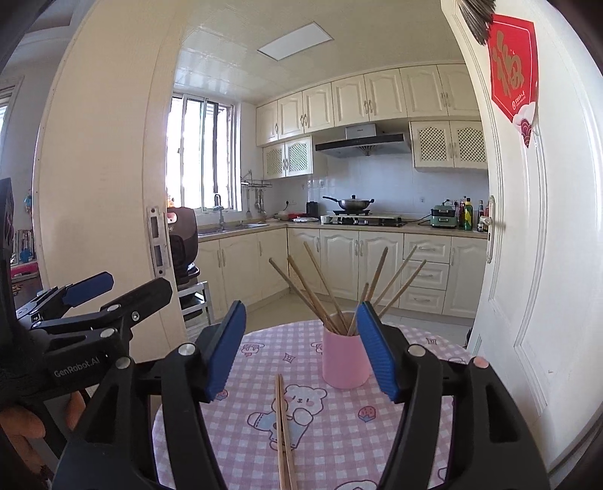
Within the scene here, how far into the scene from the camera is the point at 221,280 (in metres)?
1.791

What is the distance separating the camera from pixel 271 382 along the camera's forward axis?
340mm

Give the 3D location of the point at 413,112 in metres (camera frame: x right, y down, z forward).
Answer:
(0.978, -1.149, 1.605)

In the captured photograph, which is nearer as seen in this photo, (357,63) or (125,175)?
(125,175)

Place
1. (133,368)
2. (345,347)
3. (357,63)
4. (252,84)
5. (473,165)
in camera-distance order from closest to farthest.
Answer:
(133,368), (345,347), (473,165), (357,63), (252,84)

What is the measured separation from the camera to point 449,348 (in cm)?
36.9

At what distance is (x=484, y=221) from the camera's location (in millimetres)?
618

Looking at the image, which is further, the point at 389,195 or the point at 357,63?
the point at 389,195

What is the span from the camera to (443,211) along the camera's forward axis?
162.9cm

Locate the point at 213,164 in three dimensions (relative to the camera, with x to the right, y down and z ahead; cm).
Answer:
(-98.1, -90.5, 236.4)

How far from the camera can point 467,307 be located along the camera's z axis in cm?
148.0

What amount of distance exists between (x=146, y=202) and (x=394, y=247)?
1.788 meters

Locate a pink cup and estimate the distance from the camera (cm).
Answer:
[345,360], 30.7 cm

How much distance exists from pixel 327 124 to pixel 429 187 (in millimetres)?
1195

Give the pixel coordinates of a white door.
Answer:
(528, 264)

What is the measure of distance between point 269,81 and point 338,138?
3.263 feet

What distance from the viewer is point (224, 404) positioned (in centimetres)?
28.1

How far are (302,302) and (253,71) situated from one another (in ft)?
7.770

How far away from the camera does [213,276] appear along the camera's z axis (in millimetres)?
1723
